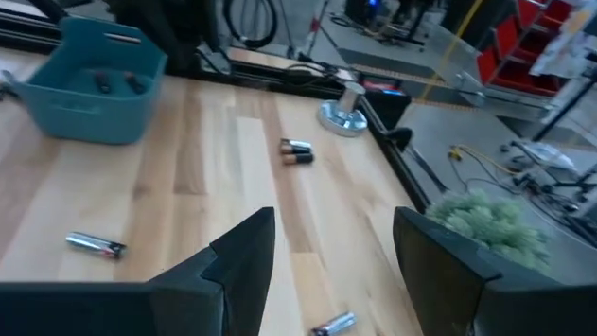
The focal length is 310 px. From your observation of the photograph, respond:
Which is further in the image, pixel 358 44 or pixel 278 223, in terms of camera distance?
pixel 358 44

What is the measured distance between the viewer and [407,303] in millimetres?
351

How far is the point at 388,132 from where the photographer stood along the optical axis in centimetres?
59.4

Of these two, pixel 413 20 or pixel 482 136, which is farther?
pixel 413 20

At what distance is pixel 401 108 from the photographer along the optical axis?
2.085 m

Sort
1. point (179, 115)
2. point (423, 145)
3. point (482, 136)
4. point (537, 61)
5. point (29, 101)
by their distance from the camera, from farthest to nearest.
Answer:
1. point (537, 61)
2. point (482, 136)
3. point (423, 145)
4. point (179, 115)
5. point (29, 101)

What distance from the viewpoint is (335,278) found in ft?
1.144

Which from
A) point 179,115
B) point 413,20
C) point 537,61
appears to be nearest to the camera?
point 179,115

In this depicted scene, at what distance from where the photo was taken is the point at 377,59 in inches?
144.57

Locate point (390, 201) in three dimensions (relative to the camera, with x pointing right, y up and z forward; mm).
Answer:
(146, -53, 483)

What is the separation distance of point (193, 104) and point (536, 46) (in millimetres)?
4062

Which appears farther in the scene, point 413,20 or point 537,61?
point 413,20

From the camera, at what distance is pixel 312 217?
0.410 m

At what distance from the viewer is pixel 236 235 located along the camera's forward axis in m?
0.081

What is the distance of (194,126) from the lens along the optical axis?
1.572ft

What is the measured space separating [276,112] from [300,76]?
11.8cm

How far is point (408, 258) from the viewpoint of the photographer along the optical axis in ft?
0.298

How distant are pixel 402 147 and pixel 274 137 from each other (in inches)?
10.46

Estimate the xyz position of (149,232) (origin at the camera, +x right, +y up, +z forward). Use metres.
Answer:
(-0.159, -0.069, 0.327)

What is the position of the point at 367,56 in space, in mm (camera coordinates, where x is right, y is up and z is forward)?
(823, 1326, 3611)

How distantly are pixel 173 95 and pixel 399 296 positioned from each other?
0.463 meters

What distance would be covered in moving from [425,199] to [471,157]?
250.0 cm

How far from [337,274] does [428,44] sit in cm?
541.9
